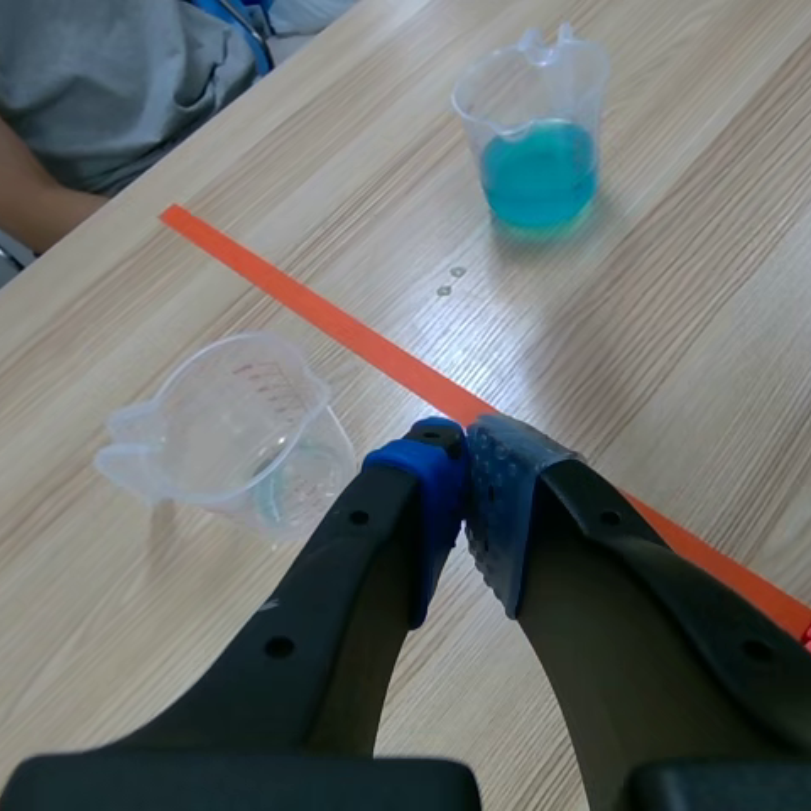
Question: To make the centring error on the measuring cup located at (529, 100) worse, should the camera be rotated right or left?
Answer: Left.

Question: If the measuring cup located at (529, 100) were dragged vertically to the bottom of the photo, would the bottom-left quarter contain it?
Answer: No.

